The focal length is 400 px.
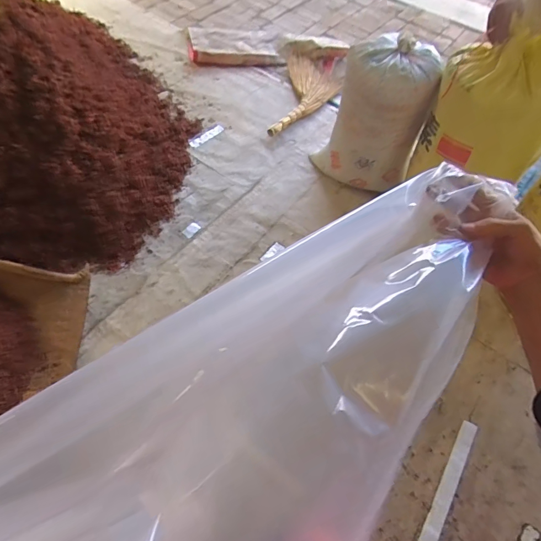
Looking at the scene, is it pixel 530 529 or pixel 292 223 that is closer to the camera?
pixel 530 529

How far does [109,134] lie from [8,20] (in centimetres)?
53.4

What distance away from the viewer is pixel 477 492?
1.280 metres

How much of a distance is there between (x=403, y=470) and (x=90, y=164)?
1.622 meters

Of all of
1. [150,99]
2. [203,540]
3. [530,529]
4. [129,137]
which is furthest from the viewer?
[150,99]

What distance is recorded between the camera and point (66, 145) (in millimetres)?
1546

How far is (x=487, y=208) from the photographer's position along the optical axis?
0.437 meters

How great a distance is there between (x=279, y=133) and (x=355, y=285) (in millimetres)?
1842

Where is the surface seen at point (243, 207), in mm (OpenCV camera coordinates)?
(-126, -290, 1841)

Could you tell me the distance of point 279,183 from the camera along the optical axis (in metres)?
1.935

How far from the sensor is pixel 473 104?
1337 mm

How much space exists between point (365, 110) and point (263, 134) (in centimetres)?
69.7

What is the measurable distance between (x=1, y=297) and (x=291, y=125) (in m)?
1.539

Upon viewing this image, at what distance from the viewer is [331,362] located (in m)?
0.338

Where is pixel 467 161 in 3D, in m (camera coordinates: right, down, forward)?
(0.695, -0.385, 1.404)

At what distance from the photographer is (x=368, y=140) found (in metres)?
1.655

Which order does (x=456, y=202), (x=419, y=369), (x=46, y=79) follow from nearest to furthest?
(x=419, y=369) < (x=456, y=202) < (x=46, y=79)

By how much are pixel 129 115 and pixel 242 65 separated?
930 mm

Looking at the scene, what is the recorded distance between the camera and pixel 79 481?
279 mm

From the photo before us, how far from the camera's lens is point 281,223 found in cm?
183.0

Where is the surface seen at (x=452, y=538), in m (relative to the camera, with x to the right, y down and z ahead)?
(0.551, 0.810, 1.202)

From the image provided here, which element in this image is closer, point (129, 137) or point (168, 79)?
point (129, 137)

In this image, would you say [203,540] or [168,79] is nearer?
[203,540]
